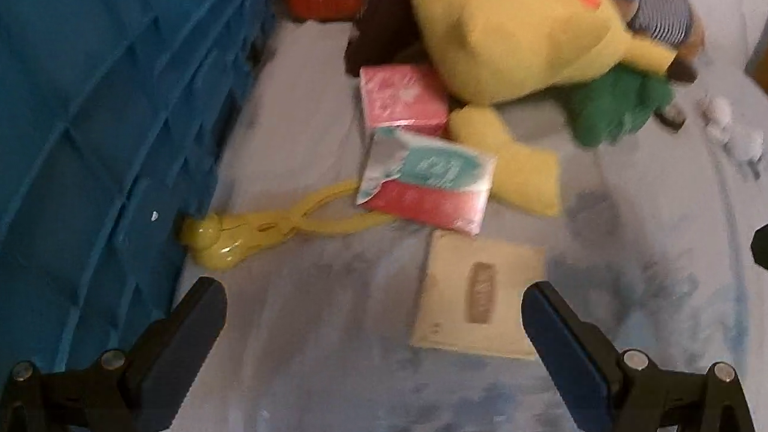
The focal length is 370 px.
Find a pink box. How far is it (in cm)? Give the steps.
Location: (402, 99)
Edge pixels: (361, 100), (449, 100)
Span in the image = 449 - 361 = 88 px
Real span ~ 8.5 cm
Depth = focal length * real span / span in the image = 370 * 8.5 / 88 = 35.7 cm
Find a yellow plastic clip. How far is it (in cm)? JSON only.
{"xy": [264, 228], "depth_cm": 30.8}
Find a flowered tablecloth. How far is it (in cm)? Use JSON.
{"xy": [348, 431], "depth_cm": 21.4}
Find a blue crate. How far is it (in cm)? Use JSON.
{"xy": [61, 84], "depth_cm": 10.4}
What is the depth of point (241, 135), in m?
0.393
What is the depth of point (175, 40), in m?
0.188
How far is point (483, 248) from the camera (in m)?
0.297
